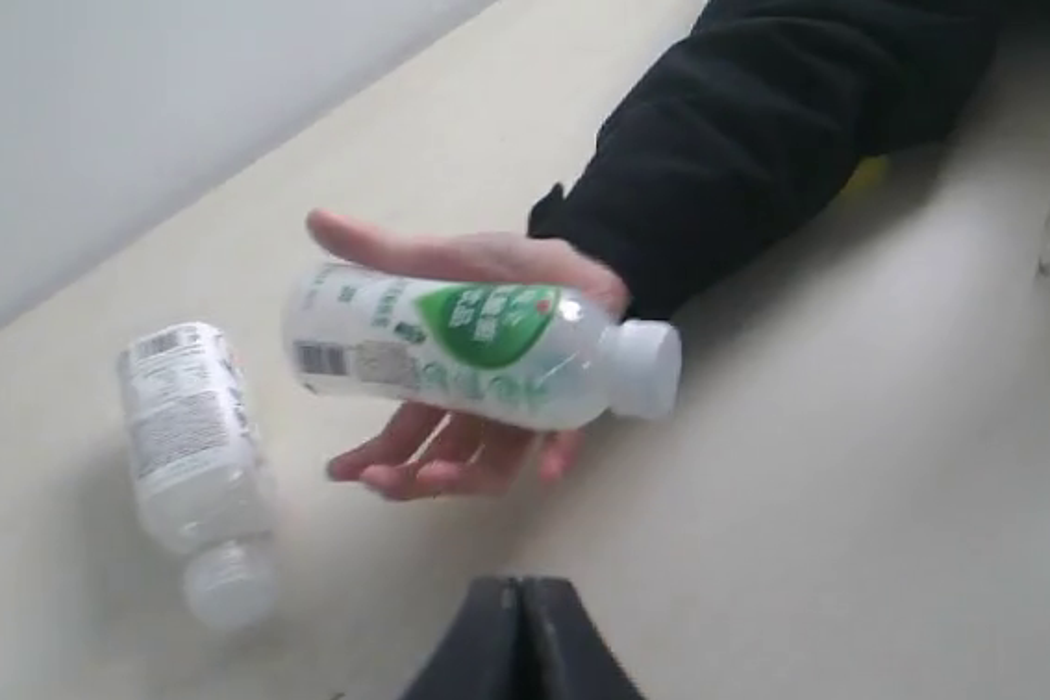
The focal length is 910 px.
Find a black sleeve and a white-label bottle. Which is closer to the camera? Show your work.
Black sleeve: pixel (754, 119), depth: about 47.9 cm
White-label bottle: pixel (532, 356), depth: about 33.9 cm
Comparison: 33.9 < 47.9
Closer: white-label bottle
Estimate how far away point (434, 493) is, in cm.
40.3
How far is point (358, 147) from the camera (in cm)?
71.7
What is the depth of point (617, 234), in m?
0.45
